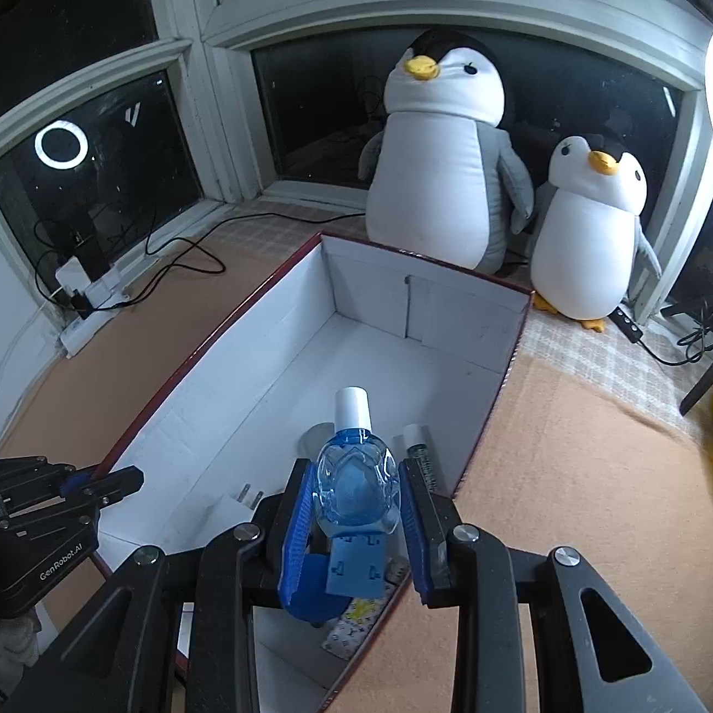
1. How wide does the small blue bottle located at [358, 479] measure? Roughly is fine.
~3 cm
